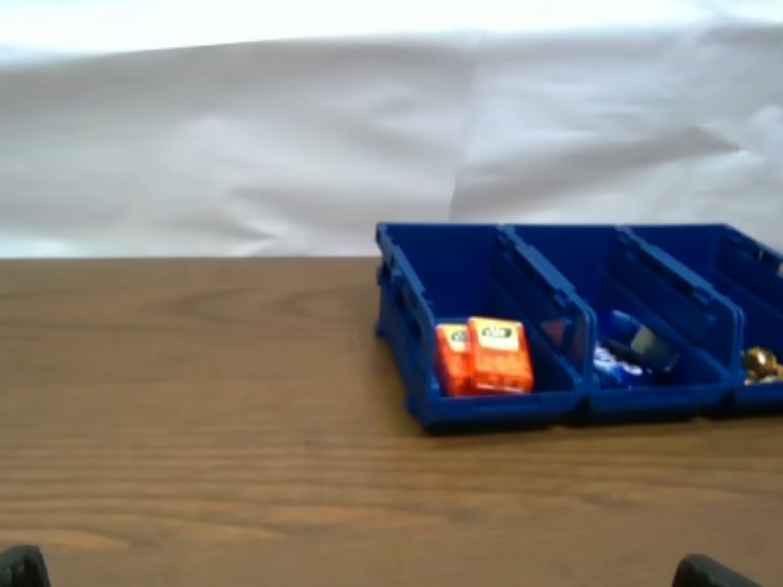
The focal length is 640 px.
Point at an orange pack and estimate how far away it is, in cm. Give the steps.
Position in the image: (499, 336)
Endpoints: (471, 357), (527, 353)
Apparent span = √((527 − 471)² + (357 − 353)²) = 56 px
True span ≈ 3.5 cm
Depth = focal length × true span ÷ apparent span = 640 × 3.5 ÷ 56 = 40.0 cm
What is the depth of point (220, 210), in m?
0.581
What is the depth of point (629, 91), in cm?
56.6
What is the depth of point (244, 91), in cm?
52.9
